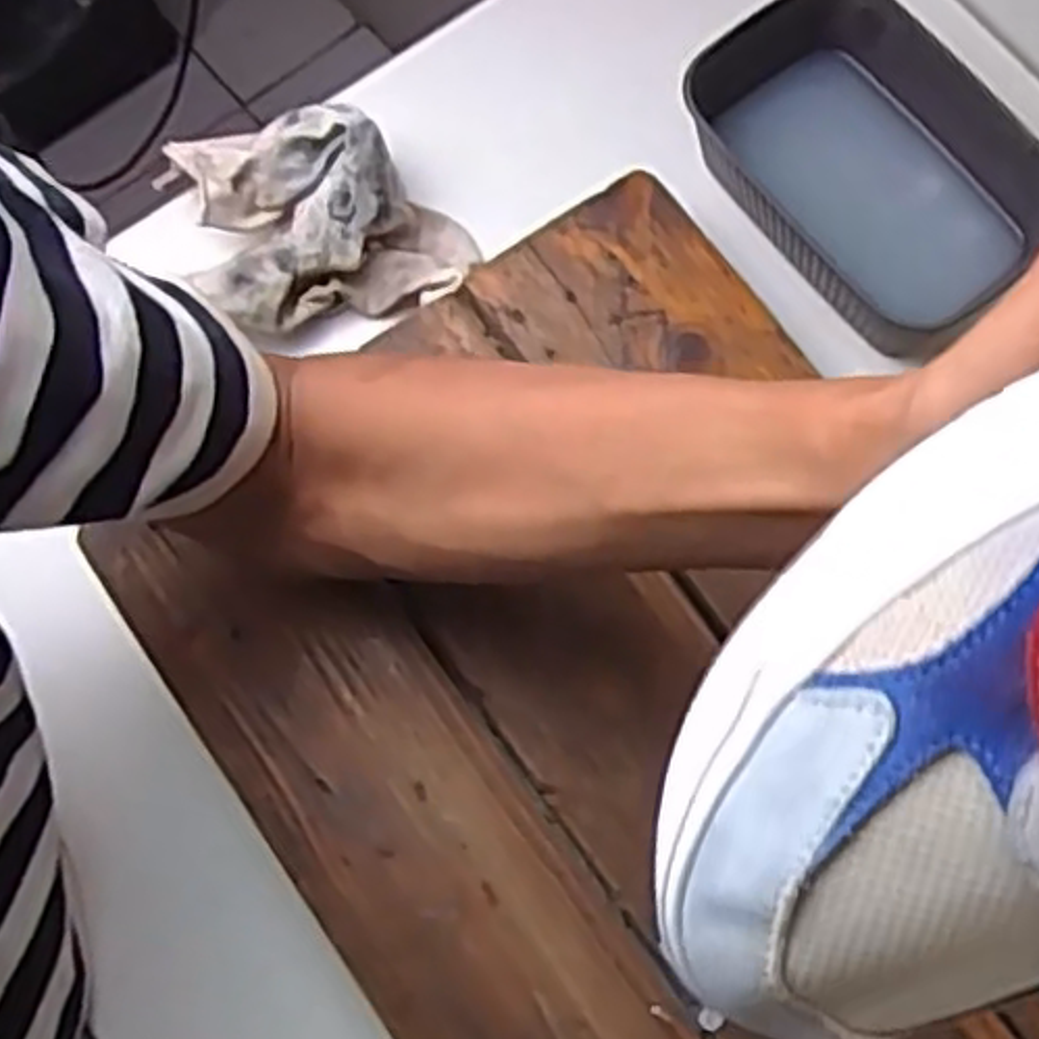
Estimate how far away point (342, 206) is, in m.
0.521
